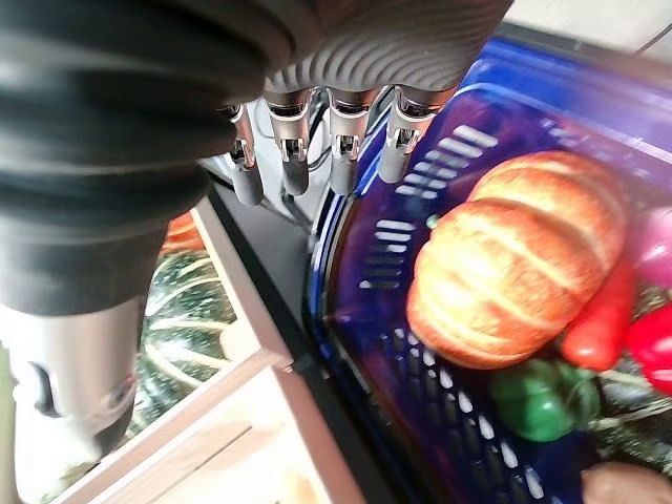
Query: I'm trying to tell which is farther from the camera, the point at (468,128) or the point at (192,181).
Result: The farther one is the point at (468,128).
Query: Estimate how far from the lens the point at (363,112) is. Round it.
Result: I'd say 13 centimeters.
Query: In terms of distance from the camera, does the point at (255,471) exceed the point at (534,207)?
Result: Yes.
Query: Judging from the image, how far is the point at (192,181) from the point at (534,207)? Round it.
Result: My estimate is 30 centimeters.
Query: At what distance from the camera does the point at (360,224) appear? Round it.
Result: It's 35 centimeters away.
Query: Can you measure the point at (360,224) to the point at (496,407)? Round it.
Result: About 24 centimeters, straight-line.
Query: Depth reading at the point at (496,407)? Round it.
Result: It's 35 centimeters away.
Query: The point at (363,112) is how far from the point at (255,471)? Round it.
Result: Straight line: 35 centimeters.
